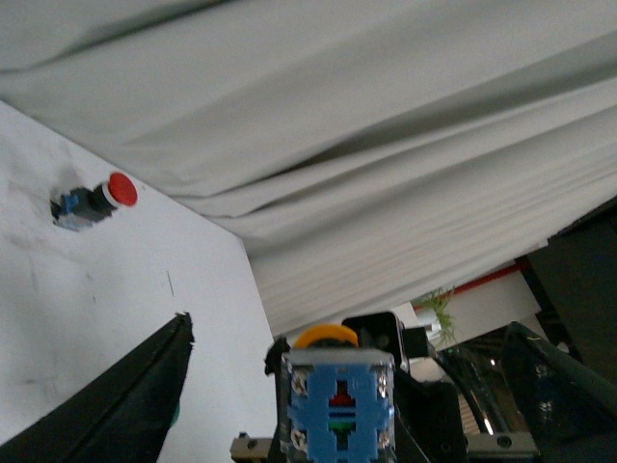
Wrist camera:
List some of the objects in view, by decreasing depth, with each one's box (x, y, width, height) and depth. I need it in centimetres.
1. white curtain: [0, 0, 617, 334], 66.2 cm
2. red emergency stop button: [108, 172, 30, 34], 38.4 cm
3. blue electrical switch block: [280, 348, 115, 115], 9.8 cm

